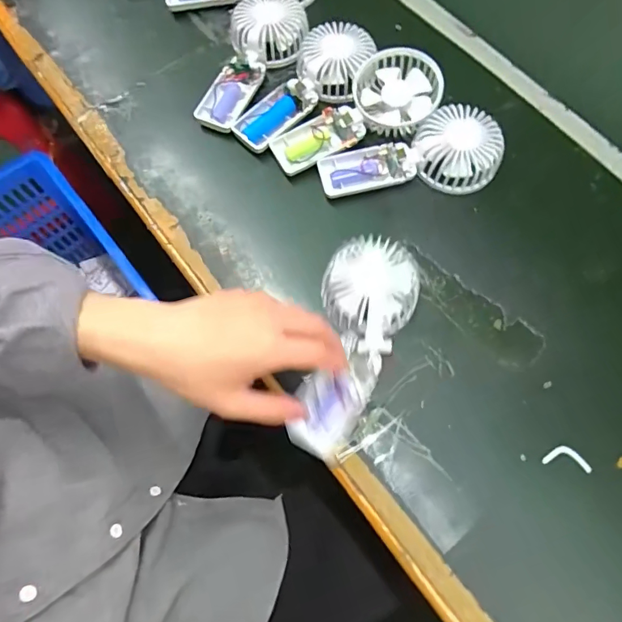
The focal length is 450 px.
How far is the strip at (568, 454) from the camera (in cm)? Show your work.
Opposite edges: (542, 459), (592, 469)
Real size ≈ 4.3 cm
Size in pixels = √((592 - 542)² + (469 - 459)²) = 51 px
Depth = focal length × real size / size in pixels = 450 × 4.3 / 51 = 37.9 cm
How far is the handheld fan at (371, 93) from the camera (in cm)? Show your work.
Opposite edges: (287, 175), (428, 56)
Real size ≈ 19.1 cm
Size in pixels = √((428 - 287)² + (175 - 56)²) = 185 px
Depth = focal length × real size / size in pixels = 450 × 19.1 / 185 = 46.5 cm
